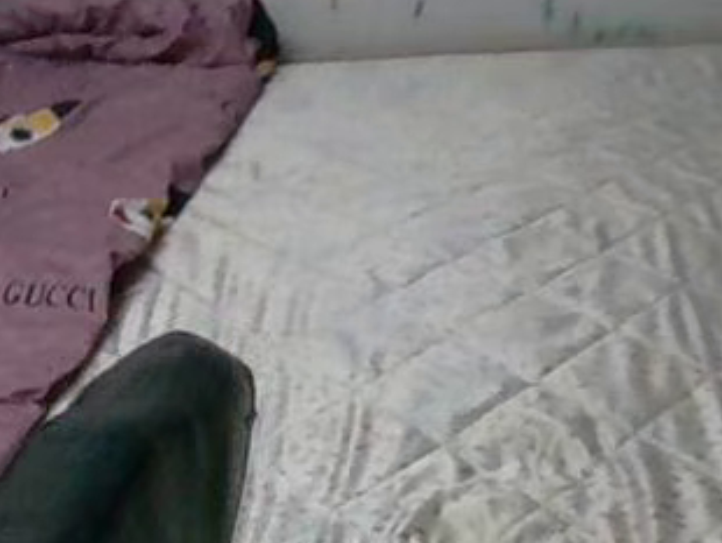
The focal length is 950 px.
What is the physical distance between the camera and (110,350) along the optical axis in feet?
2.755

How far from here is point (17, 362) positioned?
0.820 m

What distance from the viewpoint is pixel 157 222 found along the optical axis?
3.294ft

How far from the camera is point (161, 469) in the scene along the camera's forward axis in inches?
3.08

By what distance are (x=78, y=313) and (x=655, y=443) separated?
1.689ft

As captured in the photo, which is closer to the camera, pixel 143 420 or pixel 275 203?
pixel 143 420

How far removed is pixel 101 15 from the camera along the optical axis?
4.506 feet

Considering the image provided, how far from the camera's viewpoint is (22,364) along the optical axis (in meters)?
0.816

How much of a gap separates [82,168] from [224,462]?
1062 mm

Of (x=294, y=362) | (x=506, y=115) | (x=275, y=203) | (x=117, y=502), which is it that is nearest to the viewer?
(x=117, y=502)

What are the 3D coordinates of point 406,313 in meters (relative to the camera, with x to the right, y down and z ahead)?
(0.040, 0.037, 0.823)

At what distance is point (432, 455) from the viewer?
2.173ft

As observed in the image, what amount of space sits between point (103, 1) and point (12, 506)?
4.575ft

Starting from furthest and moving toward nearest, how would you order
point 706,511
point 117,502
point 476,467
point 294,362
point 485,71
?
1. point 485,71
2. point 294,362
3. point 476,467
4. point 706,511
5. point 117,502

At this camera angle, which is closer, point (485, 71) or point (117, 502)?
point (117, 502)

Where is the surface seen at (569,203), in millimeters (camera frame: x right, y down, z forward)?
(213, -69, 958)

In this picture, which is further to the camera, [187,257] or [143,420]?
[187,257]

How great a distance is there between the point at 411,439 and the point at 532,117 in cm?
59.9

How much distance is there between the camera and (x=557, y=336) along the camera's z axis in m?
0.761

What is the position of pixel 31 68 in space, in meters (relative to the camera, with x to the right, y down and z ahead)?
(-0.441, -0.271, 1.389)

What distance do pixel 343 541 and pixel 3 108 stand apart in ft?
2.967

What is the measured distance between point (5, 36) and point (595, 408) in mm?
1068

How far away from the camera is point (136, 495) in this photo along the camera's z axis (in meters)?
0.073
